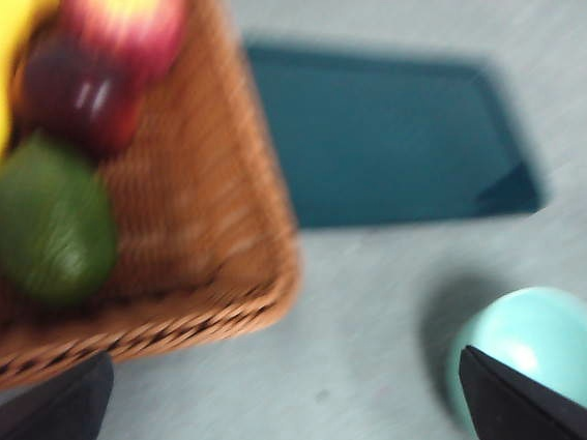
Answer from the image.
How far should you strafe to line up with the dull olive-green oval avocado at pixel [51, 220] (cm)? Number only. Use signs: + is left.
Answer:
11.4
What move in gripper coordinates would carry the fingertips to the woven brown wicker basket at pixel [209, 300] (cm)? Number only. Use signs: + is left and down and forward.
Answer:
(4.4, 4.5, 12.4)
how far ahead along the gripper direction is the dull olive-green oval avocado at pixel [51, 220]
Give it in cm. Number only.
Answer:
11.0
